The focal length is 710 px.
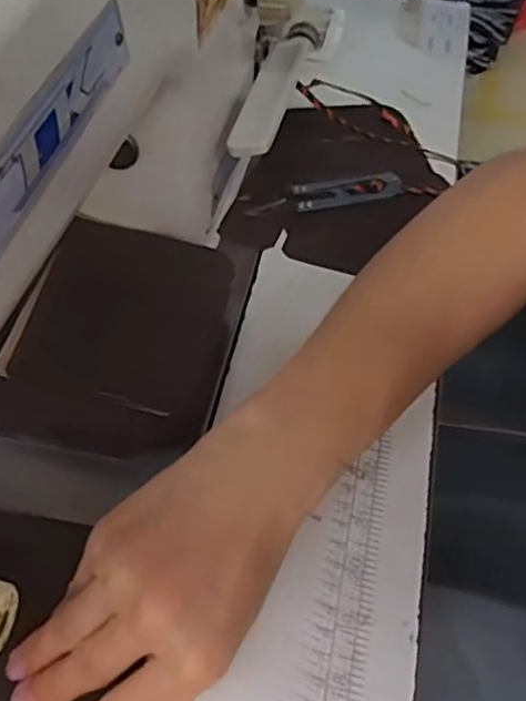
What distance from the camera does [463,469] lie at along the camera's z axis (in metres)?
1.154

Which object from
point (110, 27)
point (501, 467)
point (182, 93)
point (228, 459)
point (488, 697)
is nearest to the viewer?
point (110, 27)

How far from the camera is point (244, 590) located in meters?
0.255

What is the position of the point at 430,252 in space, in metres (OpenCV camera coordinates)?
(0.081, -0.048, 0.349)

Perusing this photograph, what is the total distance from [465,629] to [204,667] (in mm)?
293

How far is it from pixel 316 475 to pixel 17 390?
0.481 feet

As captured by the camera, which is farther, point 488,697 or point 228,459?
point 488,697

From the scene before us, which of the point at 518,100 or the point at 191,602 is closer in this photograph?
the point at 191,602

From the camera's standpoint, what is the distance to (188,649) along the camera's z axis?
235 mm

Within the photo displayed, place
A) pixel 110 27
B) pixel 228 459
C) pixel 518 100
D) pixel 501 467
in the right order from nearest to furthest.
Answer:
pixel 110 27
pixel 228 459
pixel 518 100
pixel 501 467

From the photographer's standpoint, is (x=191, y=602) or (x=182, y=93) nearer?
(x=191, y=602)

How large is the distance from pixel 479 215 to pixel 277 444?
0.557ft

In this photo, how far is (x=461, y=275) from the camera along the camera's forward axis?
13.05 inches

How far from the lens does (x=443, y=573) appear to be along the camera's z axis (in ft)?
3.849

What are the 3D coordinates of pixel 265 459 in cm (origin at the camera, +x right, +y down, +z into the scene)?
(0.1, 4.1, 26.7)

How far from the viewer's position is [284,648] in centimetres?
29.8

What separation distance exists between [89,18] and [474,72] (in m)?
0.566

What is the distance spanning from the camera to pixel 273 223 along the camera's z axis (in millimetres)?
442

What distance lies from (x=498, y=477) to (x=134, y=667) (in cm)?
99.9

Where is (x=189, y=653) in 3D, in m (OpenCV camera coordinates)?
(-0.025, 0.101, 0.235)

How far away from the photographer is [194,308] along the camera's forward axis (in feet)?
1.163

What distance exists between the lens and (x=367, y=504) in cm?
33.9

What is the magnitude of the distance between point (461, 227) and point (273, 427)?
0.157 meters
